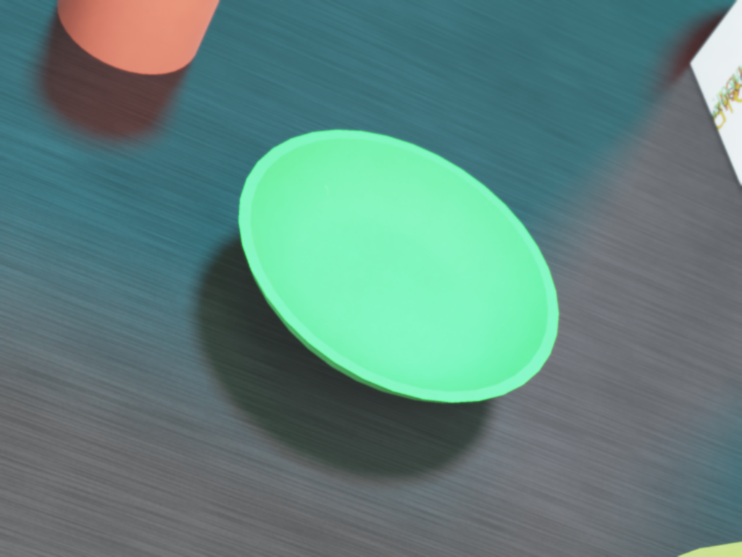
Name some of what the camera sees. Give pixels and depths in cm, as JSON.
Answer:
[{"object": "bowl", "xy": [397, 267], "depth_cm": 42.7}]

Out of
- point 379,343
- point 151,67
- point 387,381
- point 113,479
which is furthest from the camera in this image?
point 151,67

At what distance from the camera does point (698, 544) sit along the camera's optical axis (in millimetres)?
411

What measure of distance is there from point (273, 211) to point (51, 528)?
0.116 meters

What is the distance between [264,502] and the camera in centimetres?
36.1

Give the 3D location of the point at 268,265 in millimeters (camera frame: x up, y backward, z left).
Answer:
(3, -399, 27)

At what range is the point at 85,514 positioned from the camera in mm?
339

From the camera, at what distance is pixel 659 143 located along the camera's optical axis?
52.8 centimetres

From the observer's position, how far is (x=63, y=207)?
0.395 m

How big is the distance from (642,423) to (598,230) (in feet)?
0.247

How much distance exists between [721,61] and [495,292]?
0.174m

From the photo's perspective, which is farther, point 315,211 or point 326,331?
point 315,211

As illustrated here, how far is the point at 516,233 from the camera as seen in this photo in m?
0.435

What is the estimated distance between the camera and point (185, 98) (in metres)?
0.442

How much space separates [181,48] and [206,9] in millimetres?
14

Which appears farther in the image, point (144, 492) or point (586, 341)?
point (586, 341)

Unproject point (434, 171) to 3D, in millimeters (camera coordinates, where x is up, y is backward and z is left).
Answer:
(31, -440, -18)

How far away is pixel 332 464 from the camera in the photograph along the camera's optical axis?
1.237 ft
